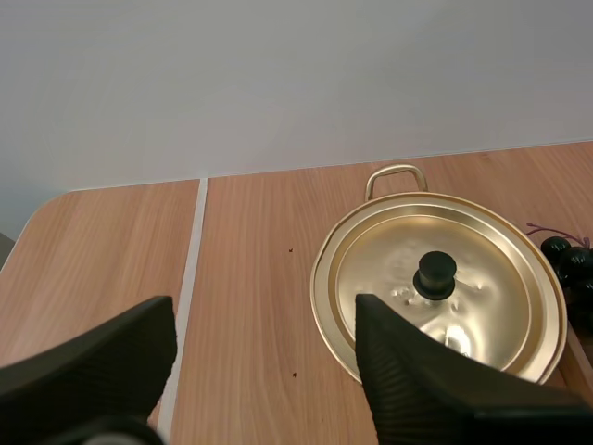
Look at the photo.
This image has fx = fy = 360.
How much more distant than the spot at column 285, row 54 is the spot at column 203, row 123?
A) 18 mm
B) 39 mm
C) 59 mm
D) 26 mm
Answer:
C
Please report the distance between the lens and the spot at column 406, row 122.
A) 256 mm
B) 170 mm
C) 386 mm
D) 582 mm
Answer:
C
What distance separates the spot at column 445, row 219 from the camera?
A) 36 mm
B) 145 mm
C) 72 mm
D) 289 mm
Answer:
D
Find the distance between the spot at column 445, row 219 and the spot at column 39, row 225.
A) 982 mm
B) 4680 mm
C) 2144 mm
D) 450 mm
Answer:
D
What's the distance to the spot at column 193, row 54 from the camera position?
A) 595 mm
B) 1120 mm
C) 316 mm
Answer:
C
